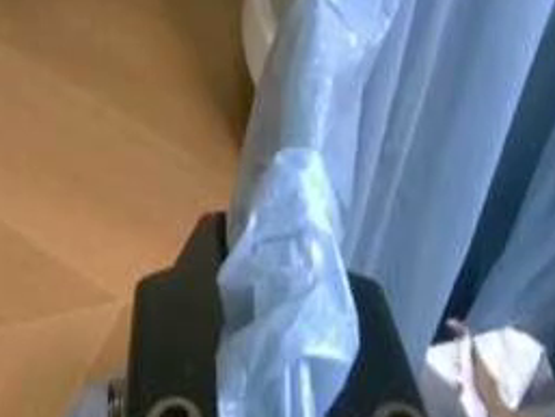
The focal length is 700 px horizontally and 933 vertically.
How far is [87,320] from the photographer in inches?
20.65

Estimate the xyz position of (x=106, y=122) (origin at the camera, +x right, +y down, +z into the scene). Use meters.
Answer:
(-0.159, -0.060, 0.641)

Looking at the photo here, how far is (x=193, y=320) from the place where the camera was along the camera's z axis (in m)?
0.108

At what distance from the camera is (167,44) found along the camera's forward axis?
28.25 inches

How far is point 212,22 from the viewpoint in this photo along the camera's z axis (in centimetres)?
75.4

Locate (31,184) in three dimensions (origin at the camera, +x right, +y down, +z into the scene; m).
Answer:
(-0.211, -0.015, 0.581)

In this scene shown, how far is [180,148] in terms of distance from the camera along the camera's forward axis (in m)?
0.644

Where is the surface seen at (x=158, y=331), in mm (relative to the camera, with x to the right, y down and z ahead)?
(-19, 14, 107)

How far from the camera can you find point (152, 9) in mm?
741

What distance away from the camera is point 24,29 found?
684mm

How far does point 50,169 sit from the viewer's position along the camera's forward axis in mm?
596

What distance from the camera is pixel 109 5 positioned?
0.730 metres
